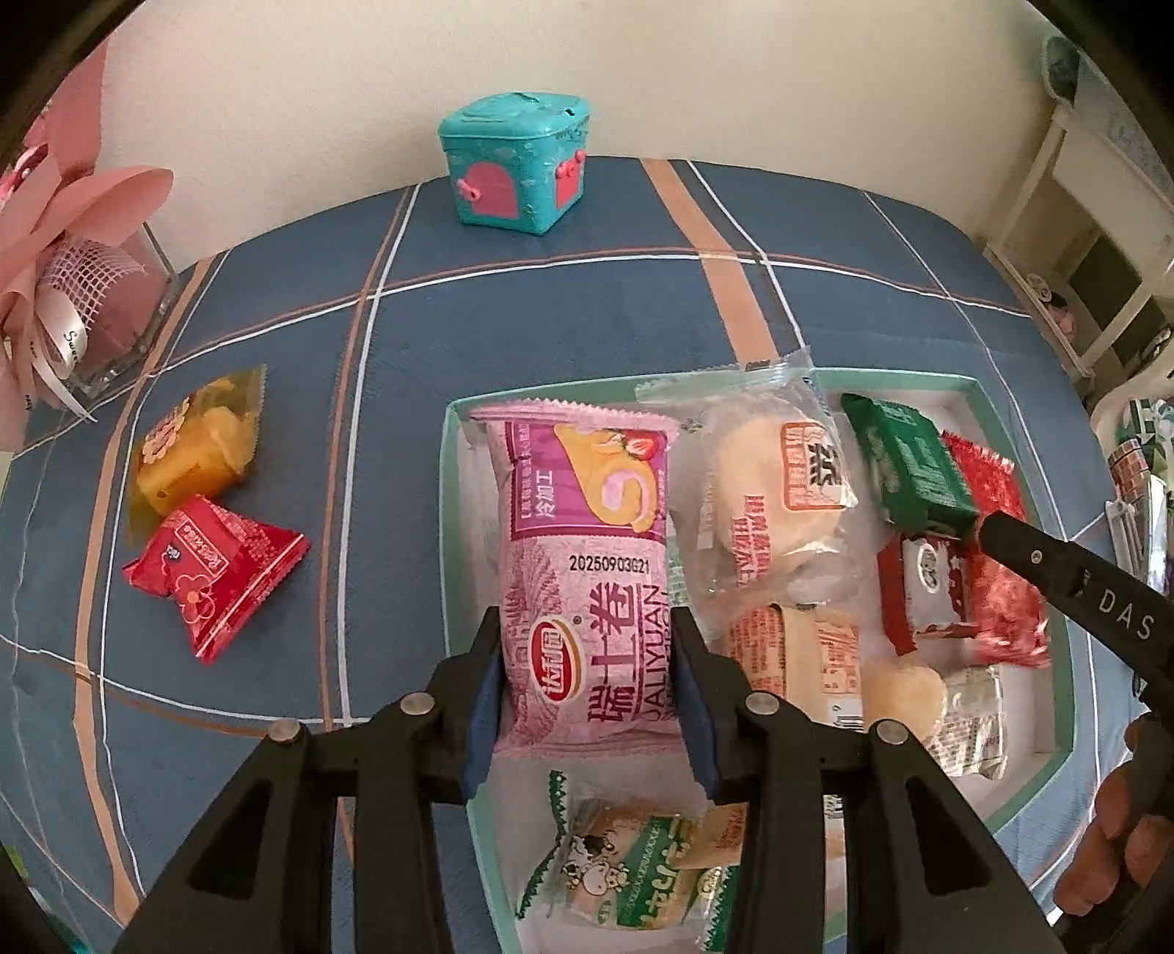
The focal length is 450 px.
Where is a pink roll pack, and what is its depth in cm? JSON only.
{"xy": [580, 472], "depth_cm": 11.0}
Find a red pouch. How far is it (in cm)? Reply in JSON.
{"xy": [210, 558], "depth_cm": 13.3}
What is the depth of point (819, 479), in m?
0.13
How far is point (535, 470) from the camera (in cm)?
11.0
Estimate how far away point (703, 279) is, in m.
0.23
